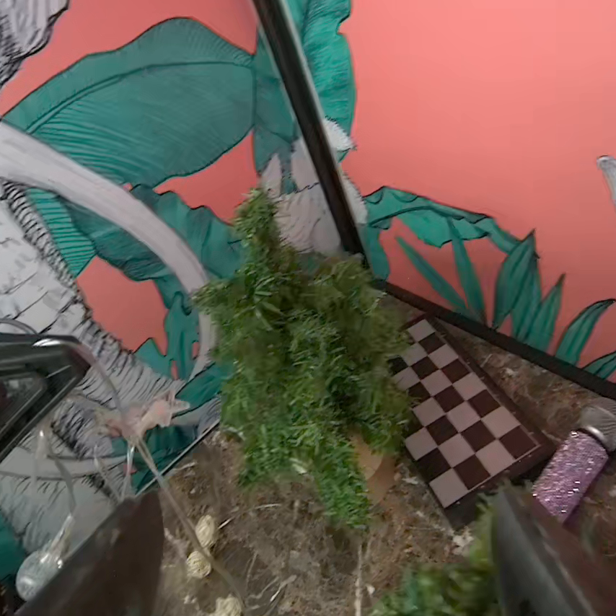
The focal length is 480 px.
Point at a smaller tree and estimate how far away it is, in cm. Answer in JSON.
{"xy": [313, 334], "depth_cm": 44.3}
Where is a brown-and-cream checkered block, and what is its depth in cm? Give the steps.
Pixel: (472, 445)
Edges: (406, 449), (491, 381)
Size in pixels = √((491 − 406)² + (449 − 381)²) = 109 px
Physical size ≈ 14.0 cm
Distance = focal length × physical size / size in pixels = 480 × 14.0 / 109 = 61.7 cm
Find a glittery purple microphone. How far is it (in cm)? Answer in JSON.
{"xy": [573, 469], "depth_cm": 51.5}
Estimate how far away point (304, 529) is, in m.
0.61
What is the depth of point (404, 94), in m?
0.65
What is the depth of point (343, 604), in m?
0.53
